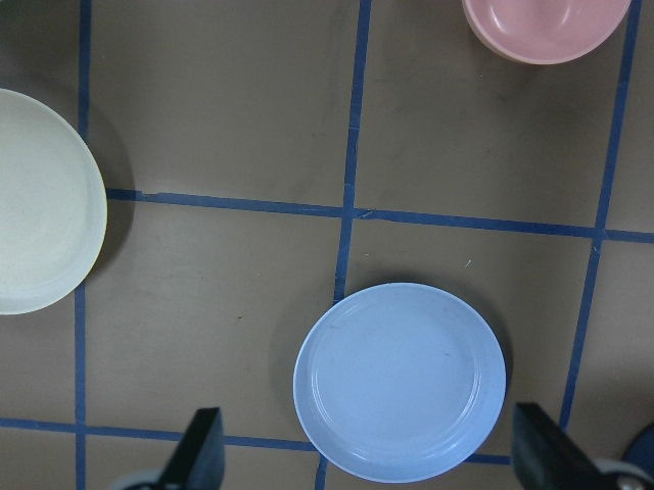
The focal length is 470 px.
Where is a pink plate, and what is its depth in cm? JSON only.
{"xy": [527, 31], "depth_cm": 41.5}
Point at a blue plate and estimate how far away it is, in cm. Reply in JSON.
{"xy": [401, 375], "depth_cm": 46.7}
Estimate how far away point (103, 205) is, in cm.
41.7
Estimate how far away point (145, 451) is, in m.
0.481
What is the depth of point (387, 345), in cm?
46.2
